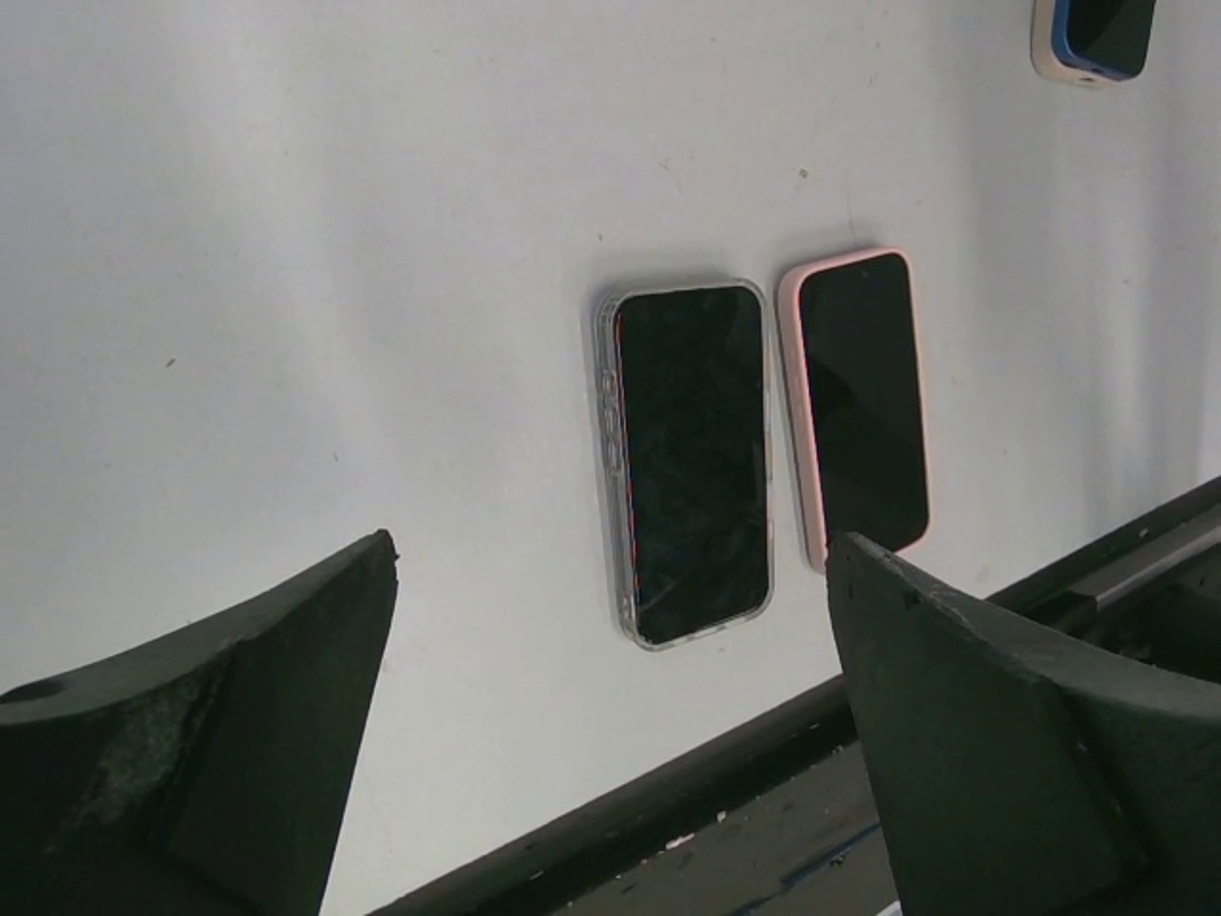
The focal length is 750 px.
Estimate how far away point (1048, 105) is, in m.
0.393
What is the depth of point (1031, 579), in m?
0.460
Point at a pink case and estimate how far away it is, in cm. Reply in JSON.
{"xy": [790, 287], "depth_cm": 31.8}
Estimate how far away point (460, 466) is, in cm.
26.9
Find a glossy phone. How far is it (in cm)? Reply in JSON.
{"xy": [680, 352], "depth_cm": 29.6}
